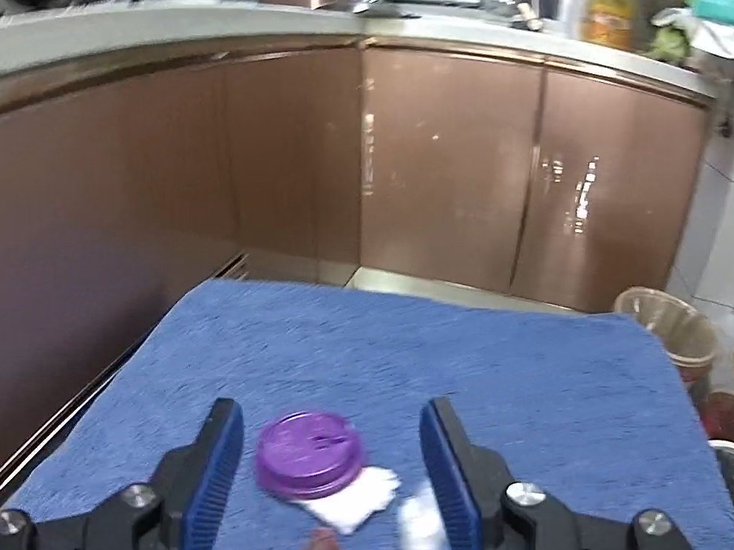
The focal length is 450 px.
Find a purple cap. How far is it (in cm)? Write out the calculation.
Location: (307, 454)
Endpoints: (256, 456), (364, 456)
Size in pixels = 364 − 256 = 108 px
True size ≈ 7.8 cm
Distance from the camera = focal length × true size / size in pixels = 450 × 7.8 / 108 = 32.5 cm
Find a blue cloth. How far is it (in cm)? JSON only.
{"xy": [582, 403], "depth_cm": 37.2}
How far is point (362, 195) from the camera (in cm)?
124.2
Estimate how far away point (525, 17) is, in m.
1.124
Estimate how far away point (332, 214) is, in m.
1.071
